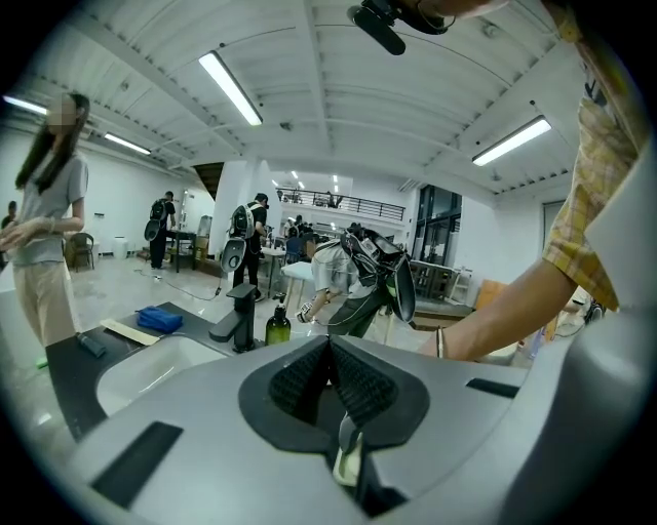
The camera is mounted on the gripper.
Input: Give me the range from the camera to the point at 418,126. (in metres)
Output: ~1.70 m
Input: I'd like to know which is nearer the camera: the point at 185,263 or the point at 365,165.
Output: The point at 365,165
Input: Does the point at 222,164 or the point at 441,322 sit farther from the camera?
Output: The point at 222,164
